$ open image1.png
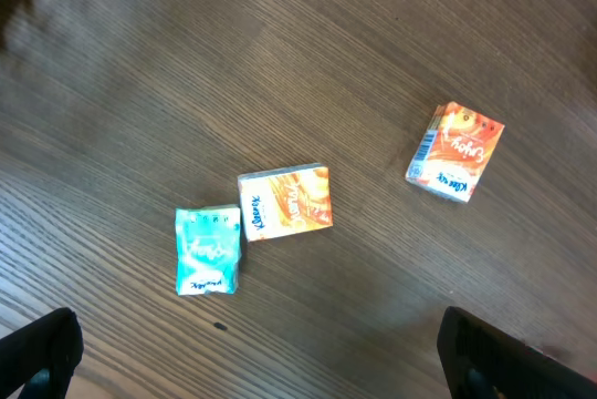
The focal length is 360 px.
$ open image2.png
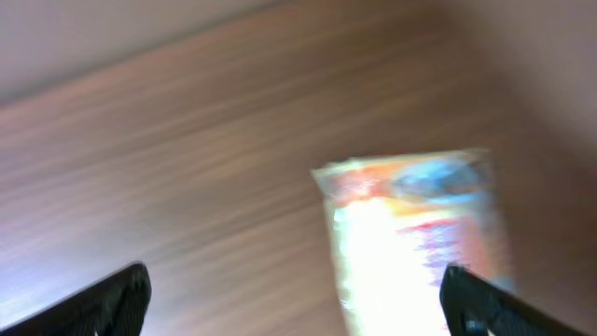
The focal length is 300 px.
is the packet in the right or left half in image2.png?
Right
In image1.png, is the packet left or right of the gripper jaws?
Left
